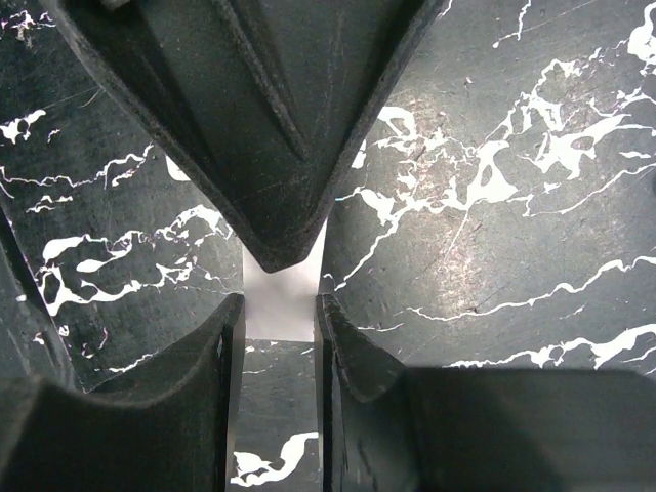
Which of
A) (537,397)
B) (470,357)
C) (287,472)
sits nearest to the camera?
(537,397)

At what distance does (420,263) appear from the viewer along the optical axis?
0.218 m

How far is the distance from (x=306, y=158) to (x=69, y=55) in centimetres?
18.0

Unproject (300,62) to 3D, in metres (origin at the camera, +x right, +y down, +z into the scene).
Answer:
(-0.005, -0.035, 0.086)

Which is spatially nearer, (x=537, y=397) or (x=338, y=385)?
(x=537, y=397)

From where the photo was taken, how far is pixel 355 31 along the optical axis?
83mm

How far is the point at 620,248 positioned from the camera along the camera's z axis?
211mm

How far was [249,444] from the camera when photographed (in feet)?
0.804

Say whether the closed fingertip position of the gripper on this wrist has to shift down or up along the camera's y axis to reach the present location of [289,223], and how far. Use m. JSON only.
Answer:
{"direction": "up", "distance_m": 0.025}

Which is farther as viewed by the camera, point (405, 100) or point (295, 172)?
point (405, 100)

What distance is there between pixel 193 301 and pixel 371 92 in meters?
0.172

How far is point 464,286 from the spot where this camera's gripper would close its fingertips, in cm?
10.8

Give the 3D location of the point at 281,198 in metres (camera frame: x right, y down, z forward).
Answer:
(-0.011, -0.011, 0.105)

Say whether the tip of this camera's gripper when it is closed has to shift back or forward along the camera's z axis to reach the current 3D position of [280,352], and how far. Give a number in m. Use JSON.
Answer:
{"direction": "forward", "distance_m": 0.084}

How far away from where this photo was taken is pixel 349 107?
9.2 cm

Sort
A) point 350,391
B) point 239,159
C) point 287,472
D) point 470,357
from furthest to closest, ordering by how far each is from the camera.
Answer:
point 287,472, point 470,357, point 239,159, point 350,391

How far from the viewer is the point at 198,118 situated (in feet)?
0.295

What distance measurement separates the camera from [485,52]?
0.650 ft

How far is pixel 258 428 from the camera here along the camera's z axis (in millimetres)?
243

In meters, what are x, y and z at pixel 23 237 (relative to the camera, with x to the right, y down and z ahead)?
(-0.165, -0.005, 0.229)

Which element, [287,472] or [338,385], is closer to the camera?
[338,385]

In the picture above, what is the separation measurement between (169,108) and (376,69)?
0.135 ft

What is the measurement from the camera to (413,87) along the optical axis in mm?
203

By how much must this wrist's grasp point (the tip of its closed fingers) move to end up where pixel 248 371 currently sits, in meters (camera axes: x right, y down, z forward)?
(-0.027, 0.048, 0.088)

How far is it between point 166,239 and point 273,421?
11.4 cm

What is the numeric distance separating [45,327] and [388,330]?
0.191 m

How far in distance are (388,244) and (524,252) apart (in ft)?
0.207
